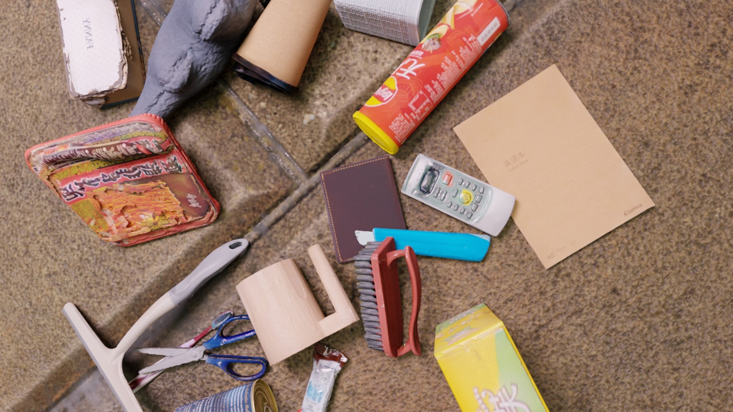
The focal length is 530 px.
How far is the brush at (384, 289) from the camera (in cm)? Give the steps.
Edge pixels: (385, 238), (400, 355)
Real span across the line of sight ≈ 14.0 cm
Span in pixels = √((400 - 385)² + (355 - 238)²) = 118 px
Distance = focal length · real span / span in pixels = 530 · 14.0 / 118 = 62.9 cm
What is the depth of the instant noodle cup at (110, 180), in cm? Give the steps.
Edge pixels: (25, 152), (219, 213)
Real span across the line of sight ≈ 25.0 cm
Span in pixels = √((219 - 25)² + (213 - 152)²) = 203 px
Distance = focal length · real span / span in pixels = 530 · 25.0 / 203 = 65.3 cm
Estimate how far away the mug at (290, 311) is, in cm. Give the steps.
Edge pixels: (252, 325), (340, 280)
Real span across the line of sight ≈ 11.8 cm
Span in pixels = √((340 - 252)² + (325 - 280)²) = 99 px
Distance = focal length · real span / span in pixels = 530 · 11.8 / 99 = 63.2 cm
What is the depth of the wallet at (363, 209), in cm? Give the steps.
Edge pixels: (330, 169), (352, 260)
Real span across the line of sight ≈ 11.9 cm
Span in pixels = √((352 - 330)² + (260 - 169)²) = 94 px
Distance = focal length · real span / span in pixels = 530 · 11.9 / 94 = 67.1 cm
